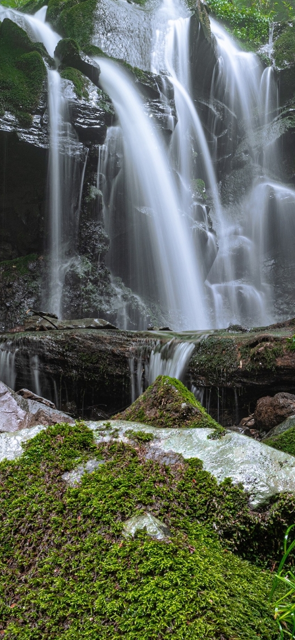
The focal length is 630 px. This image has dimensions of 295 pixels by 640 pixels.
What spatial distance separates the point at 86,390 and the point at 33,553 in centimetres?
528

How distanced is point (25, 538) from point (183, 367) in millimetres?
4862

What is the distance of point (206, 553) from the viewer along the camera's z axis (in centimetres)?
195

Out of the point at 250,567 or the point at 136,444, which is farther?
the point at 136,444

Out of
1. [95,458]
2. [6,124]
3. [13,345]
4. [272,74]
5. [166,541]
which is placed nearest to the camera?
[166,541]

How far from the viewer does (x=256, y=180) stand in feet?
45.1

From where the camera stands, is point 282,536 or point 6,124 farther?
point 6,124

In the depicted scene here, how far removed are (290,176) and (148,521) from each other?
12566 millimetres

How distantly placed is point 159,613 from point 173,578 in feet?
0.41

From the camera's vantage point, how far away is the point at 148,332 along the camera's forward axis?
7799 mm

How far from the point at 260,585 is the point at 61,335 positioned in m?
5.65

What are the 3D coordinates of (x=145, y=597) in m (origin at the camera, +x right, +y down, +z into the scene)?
(-0.01, 0.79, 1.75)

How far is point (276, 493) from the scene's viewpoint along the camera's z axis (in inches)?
85.6

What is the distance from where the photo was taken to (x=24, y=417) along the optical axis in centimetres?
513

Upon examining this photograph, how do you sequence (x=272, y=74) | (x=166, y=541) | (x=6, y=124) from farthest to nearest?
(x=272, y=74) → (x=6, y=124) → (x=166, y=541)

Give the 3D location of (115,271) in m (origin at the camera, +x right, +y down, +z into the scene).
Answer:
(-0.57, -0.85, 11.61)

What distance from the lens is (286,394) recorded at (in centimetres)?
599

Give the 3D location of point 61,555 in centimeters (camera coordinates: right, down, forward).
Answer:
(-27, 75, 196)

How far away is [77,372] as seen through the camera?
7.22 metres

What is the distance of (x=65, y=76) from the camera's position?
11247 millimetres

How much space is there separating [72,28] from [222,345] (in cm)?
843

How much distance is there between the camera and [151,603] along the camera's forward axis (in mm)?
1738

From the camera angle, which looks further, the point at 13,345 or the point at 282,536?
the point at 13,345
